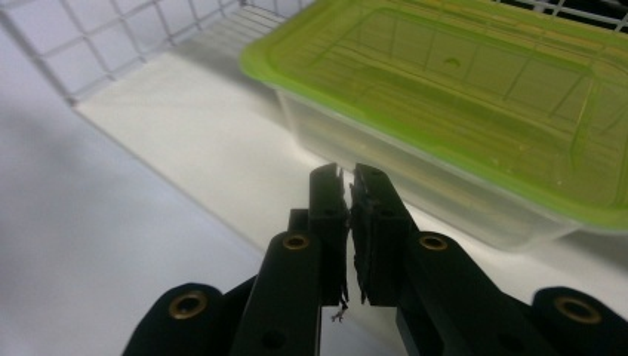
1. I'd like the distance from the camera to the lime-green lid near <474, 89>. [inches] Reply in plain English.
The camera is separated from the lime-green lid near <474, 89> by 7.8 inches.
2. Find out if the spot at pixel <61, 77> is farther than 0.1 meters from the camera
Yes.
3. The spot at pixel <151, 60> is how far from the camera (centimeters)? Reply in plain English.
Measured from the camera, the spot at pixel <151, 60> is 22.3 centimeters away.
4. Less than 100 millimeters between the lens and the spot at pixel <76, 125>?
No.
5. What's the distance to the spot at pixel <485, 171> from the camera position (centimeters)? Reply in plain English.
Along the camera's viewing axis, the spot at pixel <485, 171> is 10.0 centimeters out.
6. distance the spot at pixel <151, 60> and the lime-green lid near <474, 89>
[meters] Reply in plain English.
Between the spot at pixel <151, 60> and the lime-green lid near <474, 89>, the distance is 0.215 meters.
